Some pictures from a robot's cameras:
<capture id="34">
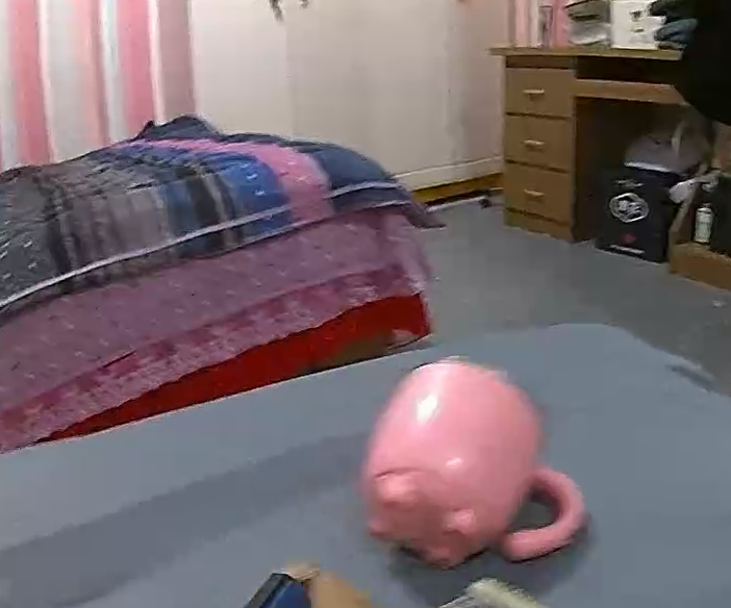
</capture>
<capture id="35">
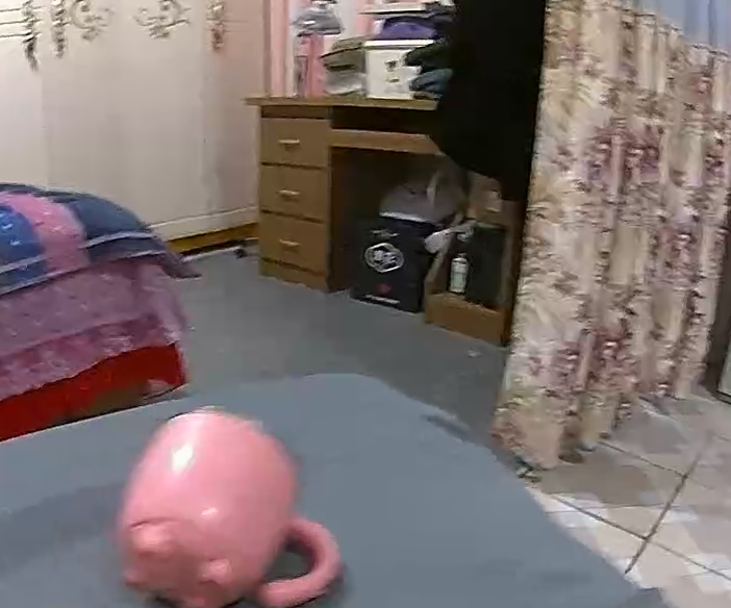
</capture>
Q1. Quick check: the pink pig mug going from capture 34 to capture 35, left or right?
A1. left

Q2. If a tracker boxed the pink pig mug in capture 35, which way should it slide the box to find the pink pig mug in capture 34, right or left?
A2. right

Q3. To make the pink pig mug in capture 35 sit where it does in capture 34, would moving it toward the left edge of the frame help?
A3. no

